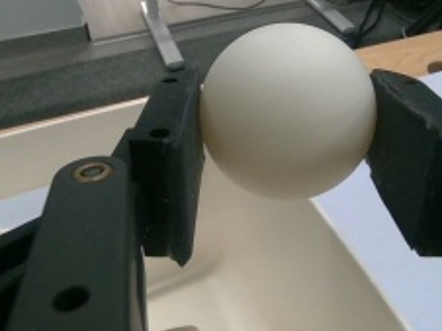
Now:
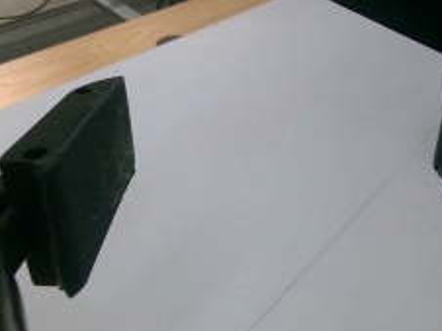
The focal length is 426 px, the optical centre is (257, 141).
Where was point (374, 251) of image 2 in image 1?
out of view
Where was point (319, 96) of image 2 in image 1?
out of view
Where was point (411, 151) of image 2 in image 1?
out of view
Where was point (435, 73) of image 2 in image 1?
out of view
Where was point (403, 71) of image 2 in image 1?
out of view
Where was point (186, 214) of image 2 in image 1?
out of view
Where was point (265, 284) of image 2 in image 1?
out of view
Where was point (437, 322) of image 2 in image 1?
out of view
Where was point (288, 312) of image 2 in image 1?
out of view
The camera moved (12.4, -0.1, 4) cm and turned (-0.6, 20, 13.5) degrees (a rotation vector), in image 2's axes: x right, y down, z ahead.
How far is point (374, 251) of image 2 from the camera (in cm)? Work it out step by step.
Same point in image 1: out of view, so can't triangulate
Estimated depth ≈ 32.6 cm
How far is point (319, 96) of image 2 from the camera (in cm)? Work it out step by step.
Same point in image 1: out of view, so can't triangulate
Estimated depth ≈ 46.9 cm
